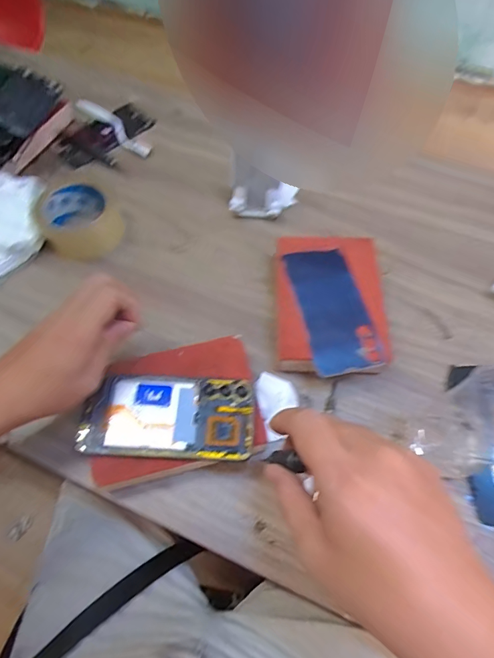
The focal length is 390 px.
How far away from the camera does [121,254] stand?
0.497 metres

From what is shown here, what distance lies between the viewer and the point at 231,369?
398 mm

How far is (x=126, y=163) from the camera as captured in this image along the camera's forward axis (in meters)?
0.569

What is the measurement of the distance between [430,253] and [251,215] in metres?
0.238

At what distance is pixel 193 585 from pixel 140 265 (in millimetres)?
418

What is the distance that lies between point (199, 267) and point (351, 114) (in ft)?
1.480

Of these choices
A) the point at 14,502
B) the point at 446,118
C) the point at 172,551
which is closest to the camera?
the point at 172,551

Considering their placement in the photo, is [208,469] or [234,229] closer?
[208,469]

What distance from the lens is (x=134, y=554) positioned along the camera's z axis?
1.628ft

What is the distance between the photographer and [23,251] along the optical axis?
487 mm

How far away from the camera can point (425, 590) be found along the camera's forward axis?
0.176m

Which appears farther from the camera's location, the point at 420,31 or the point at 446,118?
the point at 446,118

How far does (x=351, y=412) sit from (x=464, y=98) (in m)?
1.881

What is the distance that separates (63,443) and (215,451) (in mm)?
157

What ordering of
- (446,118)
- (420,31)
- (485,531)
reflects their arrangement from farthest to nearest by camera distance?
(446,118) > (420,31) > (485,531)

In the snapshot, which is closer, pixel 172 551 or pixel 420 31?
pixel 172 551

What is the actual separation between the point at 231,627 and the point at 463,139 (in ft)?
6.213

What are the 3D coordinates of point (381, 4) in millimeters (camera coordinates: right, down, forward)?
(222, -537, 648)

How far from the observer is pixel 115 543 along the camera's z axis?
0.498 m

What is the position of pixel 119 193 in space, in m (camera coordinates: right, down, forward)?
(-0.172, -0.183, 0.530)

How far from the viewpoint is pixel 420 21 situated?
82.6cm

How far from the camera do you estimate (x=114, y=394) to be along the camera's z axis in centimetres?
37.2

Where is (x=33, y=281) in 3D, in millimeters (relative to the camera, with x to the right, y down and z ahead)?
(-265, -58, 486)
